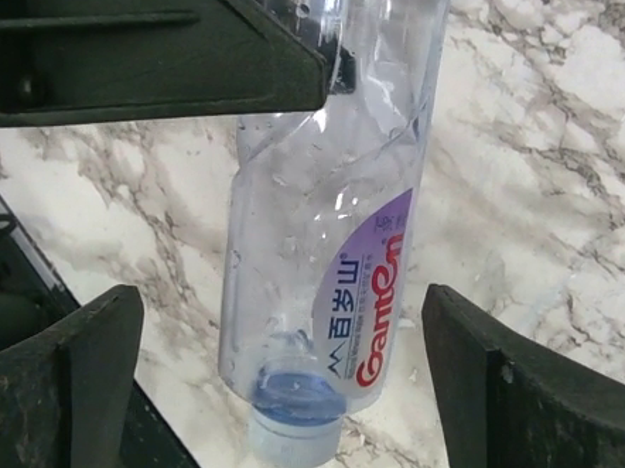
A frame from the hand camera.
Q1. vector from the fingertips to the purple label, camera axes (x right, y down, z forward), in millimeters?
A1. (20, 7, 24)

